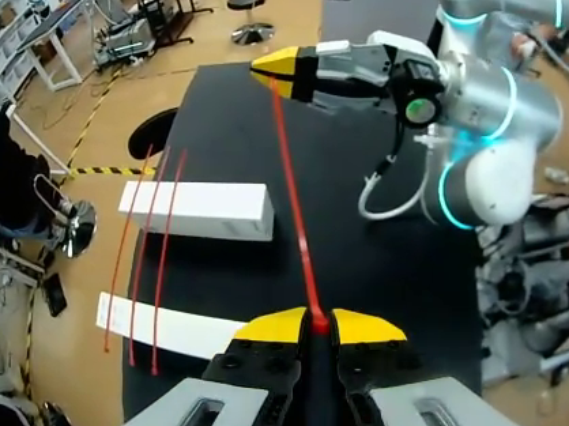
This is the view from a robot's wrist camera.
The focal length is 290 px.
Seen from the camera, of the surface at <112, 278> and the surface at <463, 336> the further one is the surface at <112, 278>.
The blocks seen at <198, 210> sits forty-six centimetres from the camera.
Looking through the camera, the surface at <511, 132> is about twenty-six centimetres away.
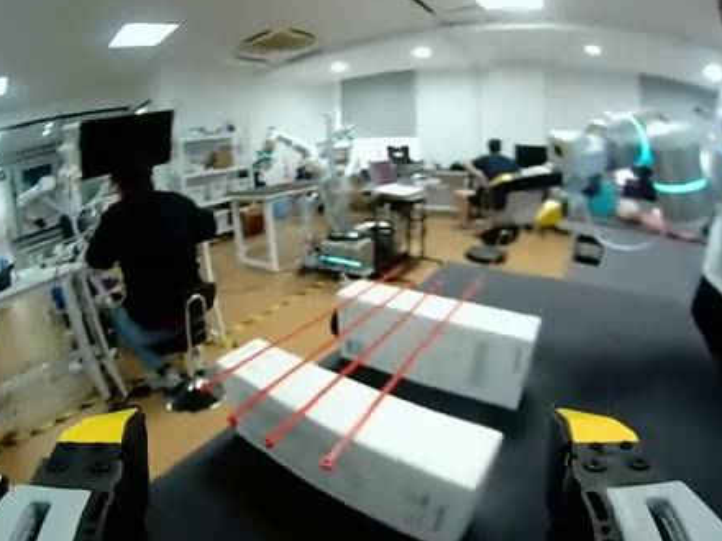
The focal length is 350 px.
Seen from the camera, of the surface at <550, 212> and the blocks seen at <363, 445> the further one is the surface at <550, 212>.
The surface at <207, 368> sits one hundred seventy-six centimetres from the camera.
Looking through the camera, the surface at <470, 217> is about four hundred thirty-nine centimetres away.
